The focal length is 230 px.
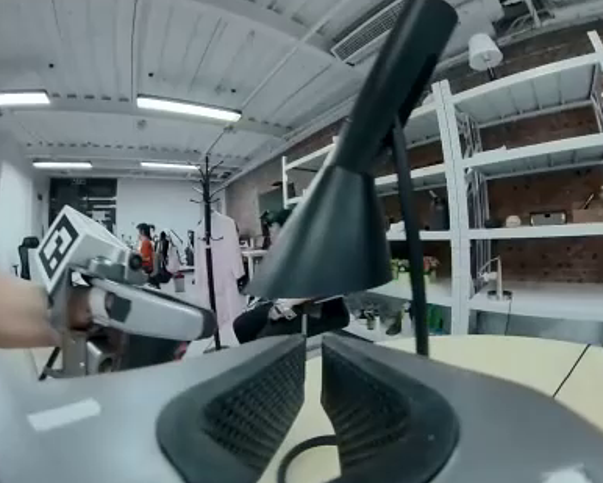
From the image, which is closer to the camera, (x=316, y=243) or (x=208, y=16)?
(x=316, y=243)

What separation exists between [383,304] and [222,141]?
13.279 feet

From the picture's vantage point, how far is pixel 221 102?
283.4 cm

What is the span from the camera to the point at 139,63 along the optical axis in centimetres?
179.0

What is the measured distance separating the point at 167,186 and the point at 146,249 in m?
2.450

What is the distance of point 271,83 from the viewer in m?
2.468

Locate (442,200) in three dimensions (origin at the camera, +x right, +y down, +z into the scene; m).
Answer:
(0.868, -0.241, 1.293)

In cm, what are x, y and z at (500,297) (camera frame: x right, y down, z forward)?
(110.1, 33.4, 105.9)

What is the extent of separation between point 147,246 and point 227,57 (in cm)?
292.2

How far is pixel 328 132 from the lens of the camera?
298.7 centimetres

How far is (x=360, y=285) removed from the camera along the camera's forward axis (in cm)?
15.7

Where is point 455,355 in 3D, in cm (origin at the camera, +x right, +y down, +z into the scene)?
(38.2, 29.5, 50.1)

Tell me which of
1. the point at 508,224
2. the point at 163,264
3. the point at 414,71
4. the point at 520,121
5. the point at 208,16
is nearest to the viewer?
the point at 414,71

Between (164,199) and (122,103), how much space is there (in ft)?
9.851

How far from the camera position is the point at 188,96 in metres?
2.573

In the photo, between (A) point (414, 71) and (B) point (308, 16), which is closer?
(A) point (414, 71)

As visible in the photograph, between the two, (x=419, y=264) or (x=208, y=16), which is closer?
(x=419, y=264)

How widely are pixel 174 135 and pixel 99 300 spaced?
4.597 metres

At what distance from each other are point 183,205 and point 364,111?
19.674ft

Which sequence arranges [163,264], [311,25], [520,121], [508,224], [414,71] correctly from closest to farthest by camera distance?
1. [414,71]
2. [508,224]
3. [520,121]
4. [311,25]
5. [163,264]

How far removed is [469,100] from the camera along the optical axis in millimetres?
1058

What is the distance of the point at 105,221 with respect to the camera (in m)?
4.717

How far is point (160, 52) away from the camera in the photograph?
67.03 inches
